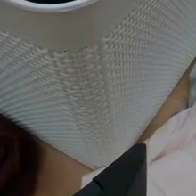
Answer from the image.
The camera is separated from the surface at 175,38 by 26.8 cm.
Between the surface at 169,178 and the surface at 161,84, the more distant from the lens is the surface at 161,84.
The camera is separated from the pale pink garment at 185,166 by 25.9 cm.
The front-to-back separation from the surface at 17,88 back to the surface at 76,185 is 6.1 cm.
